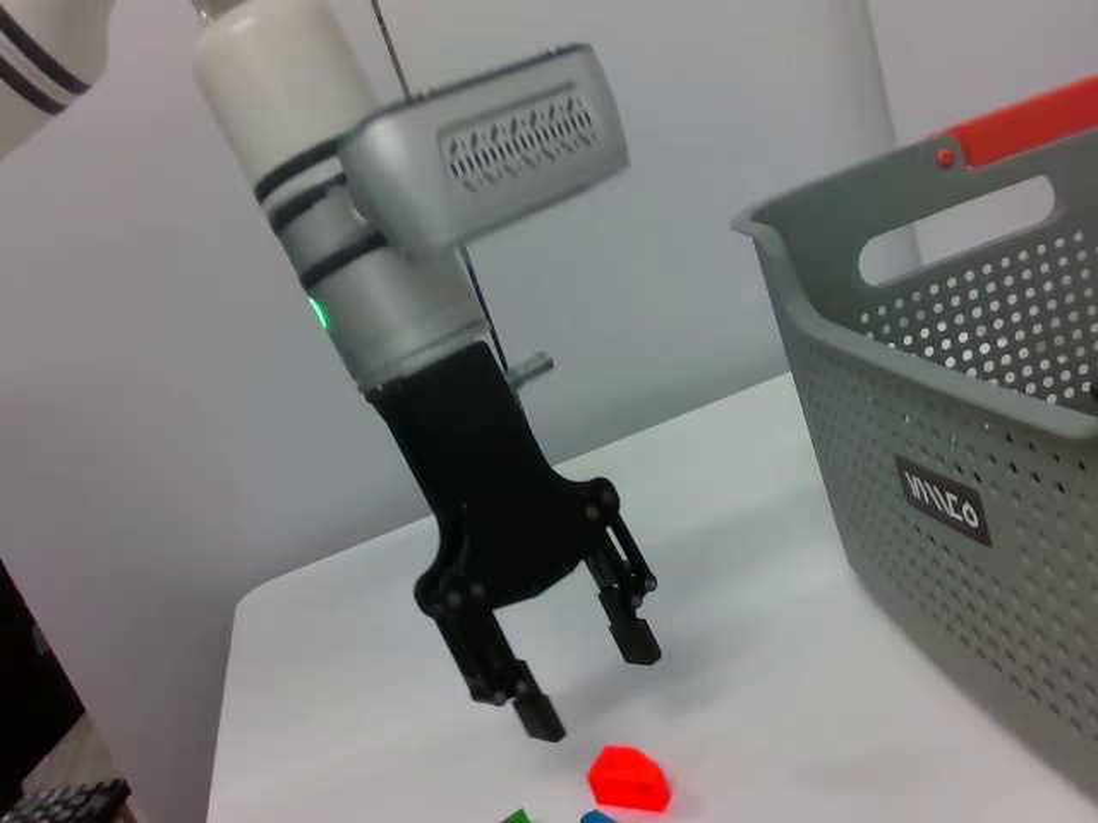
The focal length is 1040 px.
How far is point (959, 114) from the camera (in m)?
0.752
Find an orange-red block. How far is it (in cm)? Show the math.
Position in the image: (630, 777)
Endpoints: (589, 772), (667, 784)
Size in the image = √((667 − 589)² + (784 − 772)²) = 79 px
Actual size ≈ 3.4 cm
Distance from the camera = focal length × actual size ÷ size in the image = 1040 × 3.4 ÷ 79 = 44.8 cm
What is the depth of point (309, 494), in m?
0.831
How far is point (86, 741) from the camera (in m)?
1.005
